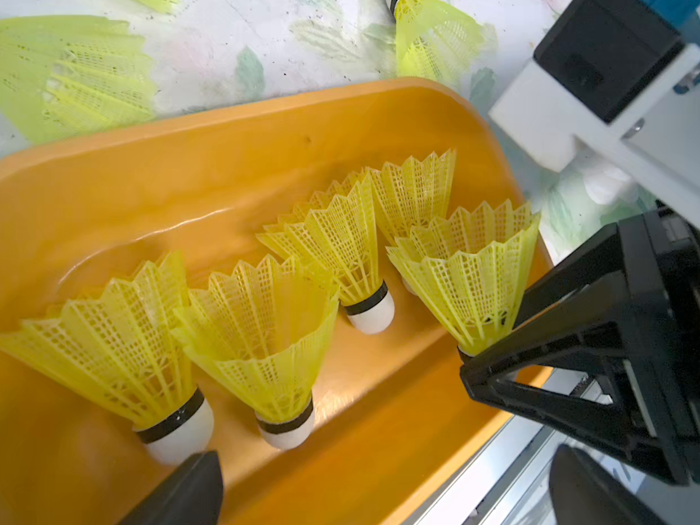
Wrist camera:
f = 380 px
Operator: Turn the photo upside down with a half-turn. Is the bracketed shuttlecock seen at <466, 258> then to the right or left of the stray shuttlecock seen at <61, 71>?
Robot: left
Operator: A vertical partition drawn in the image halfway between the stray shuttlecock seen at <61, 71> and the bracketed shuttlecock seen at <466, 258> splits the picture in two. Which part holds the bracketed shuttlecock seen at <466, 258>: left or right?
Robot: right
